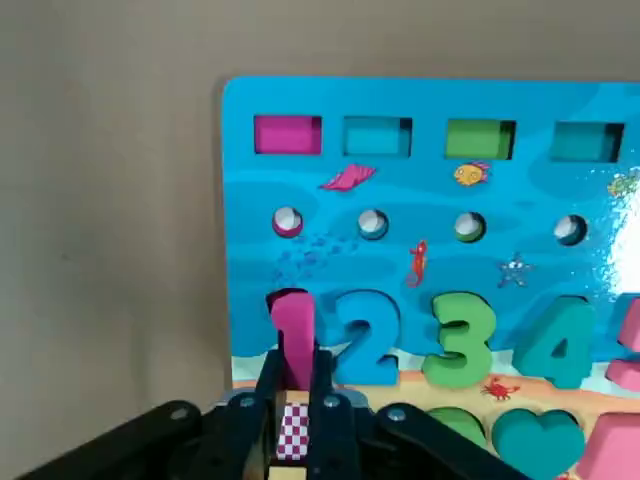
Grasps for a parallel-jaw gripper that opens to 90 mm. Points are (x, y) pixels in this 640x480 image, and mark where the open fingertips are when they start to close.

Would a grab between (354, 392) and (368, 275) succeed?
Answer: Yes

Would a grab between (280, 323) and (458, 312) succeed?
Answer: No

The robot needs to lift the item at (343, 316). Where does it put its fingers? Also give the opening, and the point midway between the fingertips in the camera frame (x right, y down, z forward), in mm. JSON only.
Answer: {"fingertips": [[367, 240], [368, 420]], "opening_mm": 80, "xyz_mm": [19, 37, 160]}

